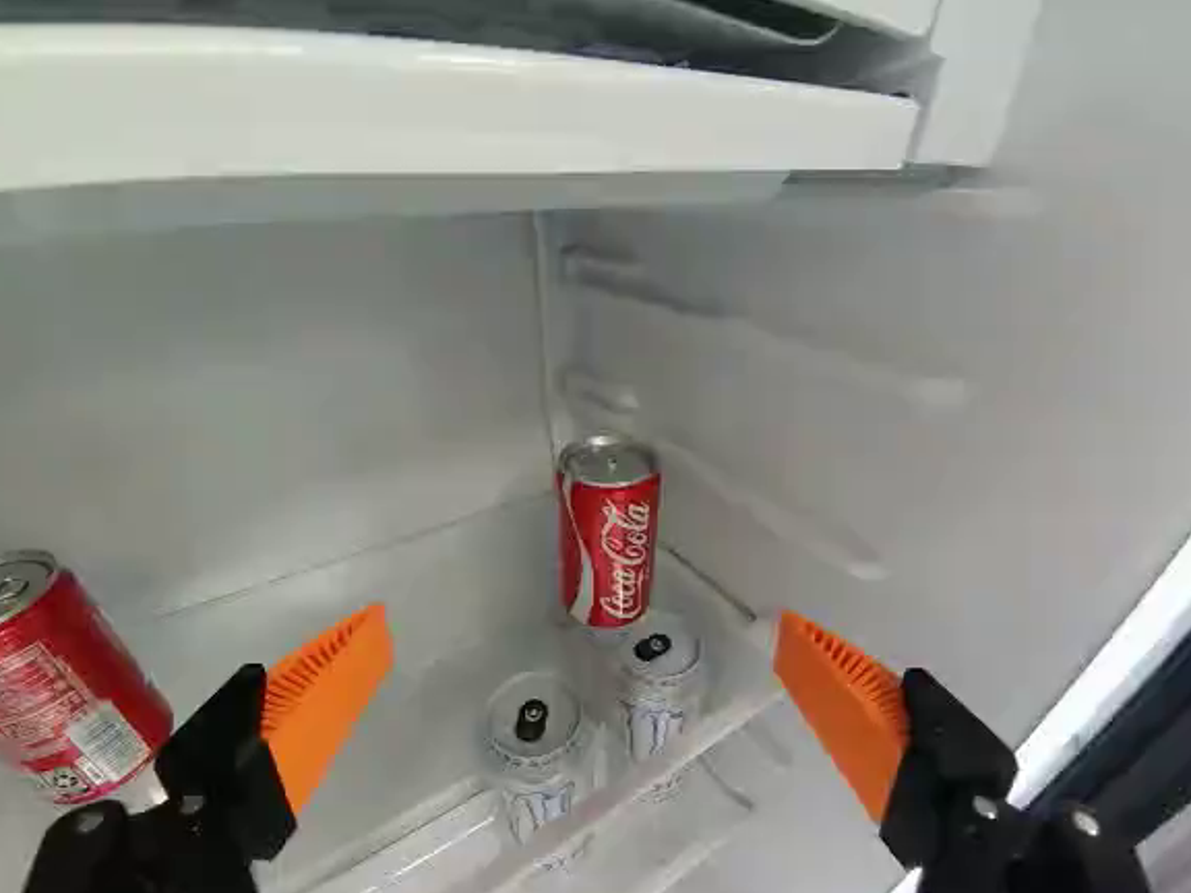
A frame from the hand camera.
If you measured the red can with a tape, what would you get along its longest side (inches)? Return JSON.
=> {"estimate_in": 4.4}
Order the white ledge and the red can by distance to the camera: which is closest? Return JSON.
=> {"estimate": "white ledge"}
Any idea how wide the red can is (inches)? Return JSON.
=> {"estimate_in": 2.1}
